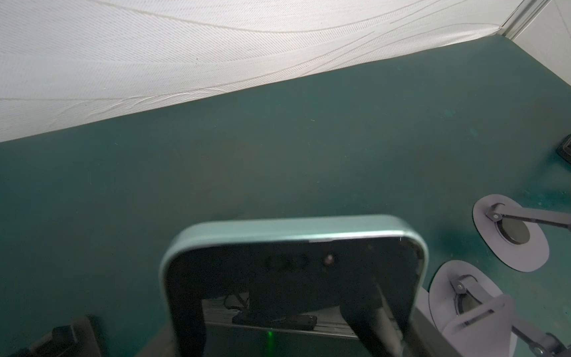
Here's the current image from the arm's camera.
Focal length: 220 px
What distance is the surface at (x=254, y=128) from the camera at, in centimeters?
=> Around 29.1 cm.
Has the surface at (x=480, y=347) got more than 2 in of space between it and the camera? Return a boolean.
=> True
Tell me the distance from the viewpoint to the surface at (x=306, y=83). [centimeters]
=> Around 34.0 cm.
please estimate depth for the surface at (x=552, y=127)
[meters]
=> Around 0.349 m.
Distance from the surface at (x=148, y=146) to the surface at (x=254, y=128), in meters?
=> Around 0.124 m.
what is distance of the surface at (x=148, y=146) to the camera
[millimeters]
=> Around 264 mm.
